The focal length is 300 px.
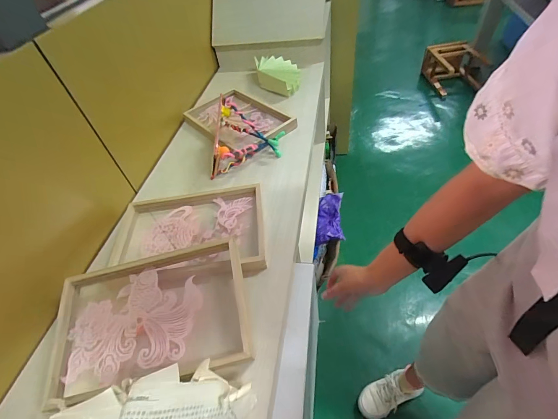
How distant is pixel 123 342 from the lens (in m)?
0.460

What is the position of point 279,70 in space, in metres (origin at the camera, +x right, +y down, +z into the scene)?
(0.002, -0.434, 0.931)

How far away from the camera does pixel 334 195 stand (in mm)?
1163

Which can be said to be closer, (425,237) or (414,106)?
(425,237)

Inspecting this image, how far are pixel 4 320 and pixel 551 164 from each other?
743 mm

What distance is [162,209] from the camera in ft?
2.194

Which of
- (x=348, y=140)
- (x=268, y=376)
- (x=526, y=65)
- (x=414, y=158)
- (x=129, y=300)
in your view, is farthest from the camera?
(x=348, y=140)

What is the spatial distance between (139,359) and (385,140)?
5.968 ft

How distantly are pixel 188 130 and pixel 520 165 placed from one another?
77.9 centimetres

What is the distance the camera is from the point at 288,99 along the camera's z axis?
0.911 metres

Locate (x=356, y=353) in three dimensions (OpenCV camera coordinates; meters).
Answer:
(0.303, 0.564, 1.169)

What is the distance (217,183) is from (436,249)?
48.4 cm

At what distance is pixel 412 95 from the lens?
221.8 cm

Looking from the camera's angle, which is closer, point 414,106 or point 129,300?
point 129,300

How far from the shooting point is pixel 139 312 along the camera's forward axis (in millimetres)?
484

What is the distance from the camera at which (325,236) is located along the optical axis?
1.041 m

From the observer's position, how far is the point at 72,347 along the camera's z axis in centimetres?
46.4

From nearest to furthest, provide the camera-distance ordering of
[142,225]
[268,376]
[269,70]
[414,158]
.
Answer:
[268,376], [142,225], [269,70], [414,158]

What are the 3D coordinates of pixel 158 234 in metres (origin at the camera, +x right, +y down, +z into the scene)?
(-0.246, 0.050, 0.611)

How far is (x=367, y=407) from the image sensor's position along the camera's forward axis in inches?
39.56

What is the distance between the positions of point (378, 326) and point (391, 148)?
111.8 centimetres

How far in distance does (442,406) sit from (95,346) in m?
1.228

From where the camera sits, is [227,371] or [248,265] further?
[248,265]
